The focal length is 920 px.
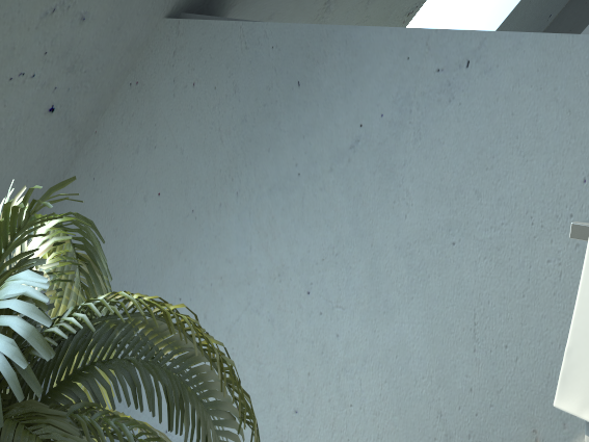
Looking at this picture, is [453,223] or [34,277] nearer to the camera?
[34,277]

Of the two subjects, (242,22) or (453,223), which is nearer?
(453,223)

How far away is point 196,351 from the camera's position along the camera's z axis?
147cm

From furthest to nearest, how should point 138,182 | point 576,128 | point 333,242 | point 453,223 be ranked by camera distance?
point 138,182, point 333,242, point 453,223, point 576,128

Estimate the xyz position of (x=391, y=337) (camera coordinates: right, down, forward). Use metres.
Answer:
(0.23, 0.27, 2.16)

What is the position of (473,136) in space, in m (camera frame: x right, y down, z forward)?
(0.39, -0.18, 2.01)

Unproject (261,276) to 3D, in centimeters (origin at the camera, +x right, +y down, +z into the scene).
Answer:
(-9, 14, 239)

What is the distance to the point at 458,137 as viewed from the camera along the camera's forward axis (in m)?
2.03

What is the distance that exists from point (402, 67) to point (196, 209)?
2.38 ft

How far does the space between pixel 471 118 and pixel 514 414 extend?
647mm

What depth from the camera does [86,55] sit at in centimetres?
247

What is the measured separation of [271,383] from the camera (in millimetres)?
2381

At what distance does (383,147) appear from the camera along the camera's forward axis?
2149 mm

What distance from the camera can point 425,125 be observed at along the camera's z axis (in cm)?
208

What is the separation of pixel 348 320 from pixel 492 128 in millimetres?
586

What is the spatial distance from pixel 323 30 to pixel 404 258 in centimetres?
59

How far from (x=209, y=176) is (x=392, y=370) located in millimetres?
726

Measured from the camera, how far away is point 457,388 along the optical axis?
6.78 ft

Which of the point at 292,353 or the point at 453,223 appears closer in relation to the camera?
the point at 453,223

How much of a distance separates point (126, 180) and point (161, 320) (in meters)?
1.22

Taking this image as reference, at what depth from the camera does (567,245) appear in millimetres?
1899

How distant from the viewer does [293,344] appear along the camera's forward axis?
2.33 meters

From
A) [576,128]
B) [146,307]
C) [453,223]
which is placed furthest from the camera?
[453,223]
